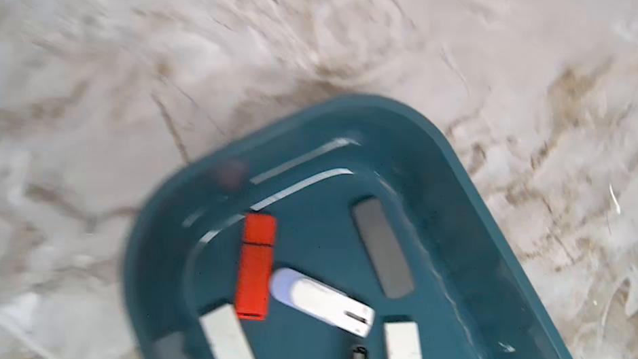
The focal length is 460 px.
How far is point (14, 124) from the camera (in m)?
0.27
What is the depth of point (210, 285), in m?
0.26
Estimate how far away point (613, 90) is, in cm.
30.4
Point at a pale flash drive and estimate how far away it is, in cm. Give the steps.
Pixel: (295, 289)
Endpoints: (271, 278), (371, 326)
Apparent span = √((371 - 271)² + (326 - 278)²) = 111 px
Real span ≈ 6.0 cm
Depth = focal length × real span / apparent span = 460 × 6.0 / 111 = 24.9 cm
